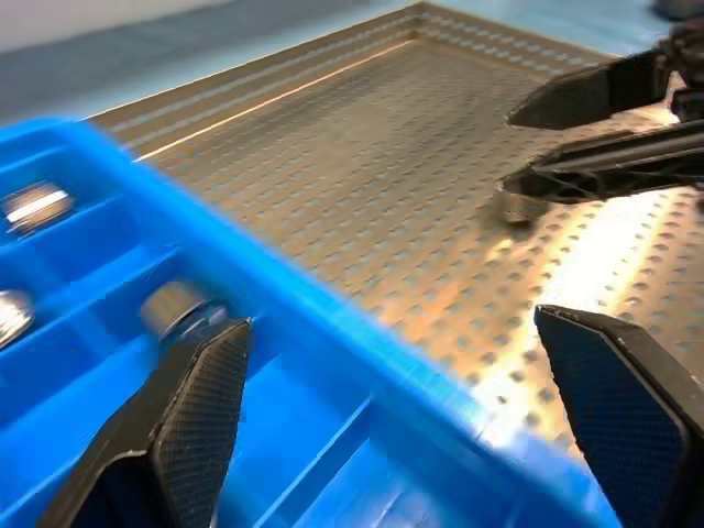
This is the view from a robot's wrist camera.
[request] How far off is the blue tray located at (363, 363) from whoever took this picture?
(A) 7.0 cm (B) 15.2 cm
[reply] (B) 15.2 cm
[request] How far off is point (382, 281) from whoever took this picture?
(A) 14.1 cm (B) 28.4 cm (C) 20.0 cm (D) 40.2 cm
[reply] (B) 28.4 cm
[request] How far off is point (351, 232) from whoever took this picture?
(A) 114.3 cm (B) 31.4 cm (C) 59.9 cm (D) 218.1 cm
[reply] (B) 31.4 cm
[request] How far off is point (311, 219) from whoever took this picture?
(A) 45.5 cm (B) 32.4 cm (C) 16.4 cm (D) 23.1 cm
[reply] (B) 32.4 cm
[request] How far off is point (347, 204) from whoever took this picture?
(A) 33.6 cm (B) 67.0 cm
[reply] (A) 33.6 cm
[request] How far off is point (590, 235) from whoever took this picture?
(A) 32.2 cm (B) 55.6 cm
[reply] (A) 32.2 cm
